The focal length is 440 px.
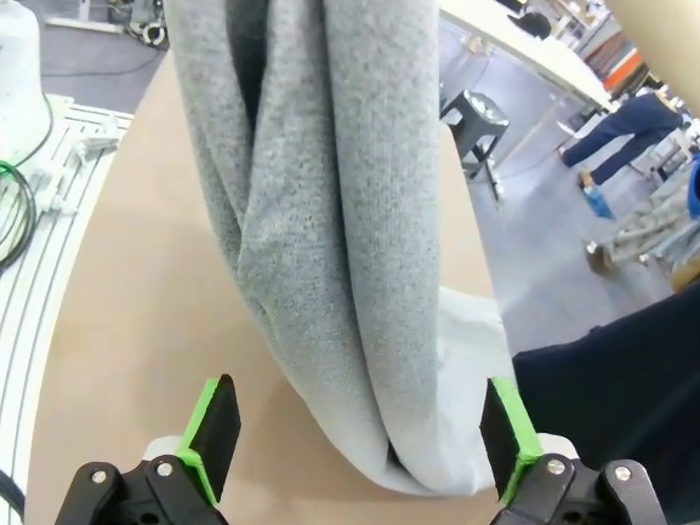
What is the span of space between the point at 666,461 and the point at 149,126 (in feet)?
2.637

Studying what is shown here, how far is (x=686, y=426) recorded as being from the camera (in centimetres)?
36.4

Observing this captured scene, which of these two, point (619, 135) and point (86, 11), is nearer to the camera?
point (86, 11)

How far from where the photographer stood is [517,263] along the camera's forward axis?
219.4 cm

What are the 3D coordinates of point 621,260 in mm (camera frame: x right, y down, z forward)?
(1732, -19, 2443)

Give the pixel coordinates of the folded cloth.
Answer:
[325,181]

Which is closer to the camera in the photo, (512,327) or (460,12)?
(460,12)

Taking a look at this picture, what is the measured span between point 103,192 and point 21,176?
24.4 cm

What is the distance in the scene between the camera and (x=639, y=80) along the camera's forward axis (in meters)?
3.689

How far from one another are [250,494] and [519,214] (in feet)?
7.888

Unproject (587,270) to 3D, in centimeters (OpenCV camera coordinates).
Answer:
(147.8, 5.0, 246.9)

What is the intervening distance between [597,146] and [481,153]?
50.60 inches

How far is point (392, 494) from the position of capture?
0.432 m

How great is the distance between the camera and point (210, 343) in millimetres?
447

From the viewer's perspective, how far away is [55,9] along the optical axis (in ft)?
5.917

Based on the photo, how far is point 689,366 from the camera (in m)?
0.376

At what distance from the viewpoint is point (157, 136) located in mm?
565

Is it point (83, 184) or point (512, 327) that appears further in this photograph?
point (512, 327)
